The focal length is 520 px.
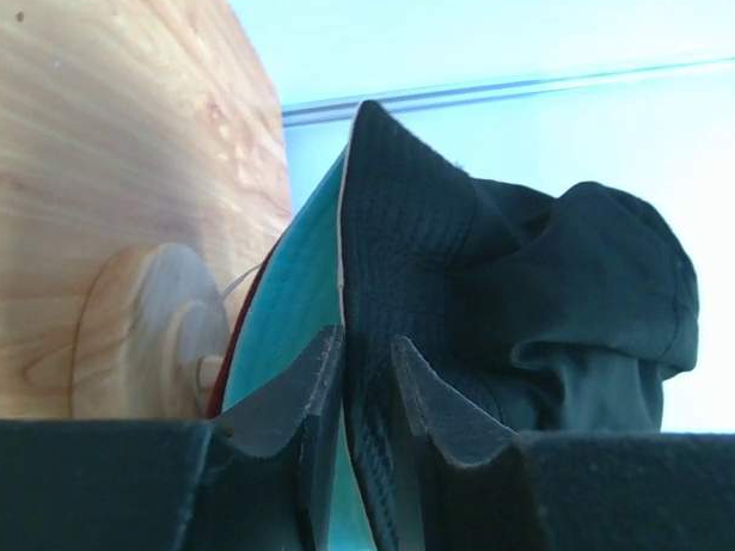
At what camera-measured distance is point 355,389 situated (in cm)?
14.2

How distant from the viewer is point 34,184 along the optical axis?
192 mm

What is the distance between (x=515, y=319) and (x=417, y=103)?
76.5 centimetres

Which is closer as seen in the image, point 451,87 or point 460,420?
point 460,420

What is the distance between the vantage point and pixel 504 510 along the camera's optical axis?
0.129ft

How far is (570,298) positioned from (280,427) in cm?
13.6

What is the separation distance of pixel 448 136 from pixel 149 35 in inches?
25.18

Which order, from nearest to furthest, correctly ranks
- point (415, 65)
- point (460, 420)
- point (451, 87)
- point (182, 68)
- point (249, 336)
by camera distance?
point (460, 420) < point (249, 336) < point (182, 68) < point (415, 65) < point (451, 87)

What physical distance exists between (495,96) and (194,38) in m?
0.597

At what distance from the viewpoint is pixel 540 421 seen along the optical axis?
0.182 m

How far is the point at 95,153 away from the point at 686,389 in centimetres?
95.4

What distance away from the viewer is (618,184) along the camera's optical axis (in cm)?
87.6

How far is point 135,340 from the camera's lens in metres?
0.221

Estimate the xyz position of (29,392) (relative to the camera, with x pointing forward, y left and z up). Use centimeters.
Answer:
(17.7, 11.7, -4.1)

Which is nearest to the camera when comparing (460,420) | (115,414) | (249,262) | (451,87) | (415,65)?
(460,420)

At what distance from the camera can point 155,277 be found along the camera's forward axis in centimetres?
24.6

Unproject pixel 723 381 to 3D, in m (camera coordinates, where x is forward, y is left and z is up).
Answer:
(0.865, -0.605, -0.181)

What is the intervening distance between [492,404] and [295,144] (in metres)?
0.792

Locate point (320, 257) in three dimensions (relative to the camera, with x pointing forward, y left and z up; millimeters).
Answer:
(176, 16, 6)

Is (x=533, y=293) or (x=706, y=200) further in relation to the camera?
(x=706, y=200)

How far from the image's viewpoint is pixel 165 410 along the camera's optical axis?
0.762ft

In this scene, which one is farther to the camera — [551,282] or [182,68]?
[182,68]

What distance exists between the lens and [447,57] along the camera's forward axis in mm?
765
